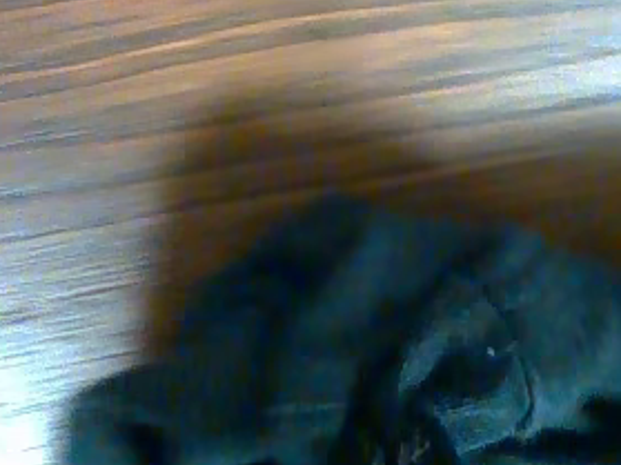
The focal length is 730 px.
1. How far off is the spot at pixel (539, 154) from whoever took this picture in millimetres? Roughly is fine.
109 millimeters.
2. Depth of the spot at pixel (221, 234) from the viewer in millimetres? Roughly is fine.
112 millimeters.
3. What's the range from the camera to the spot at pixel (564, 308) in millimetres? Roughly is fine.
117 millimeters.
